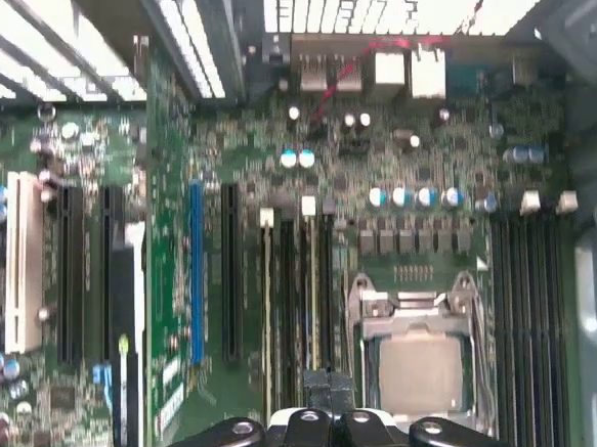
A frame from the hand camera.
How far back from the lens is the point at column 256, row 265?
0.212 m.
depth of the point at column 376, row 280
0.215 m.
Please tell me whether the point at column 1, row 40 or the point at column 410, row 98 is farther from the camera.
The point at column 410, row 98.
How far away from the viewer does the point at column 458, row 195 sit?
0.219 m.
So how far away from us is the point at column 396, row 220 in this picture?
0.216 m.
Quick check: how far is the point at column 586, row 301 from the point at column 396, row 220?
0.113 m.
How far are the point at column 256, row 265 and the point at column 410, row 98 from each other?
0.113 m.
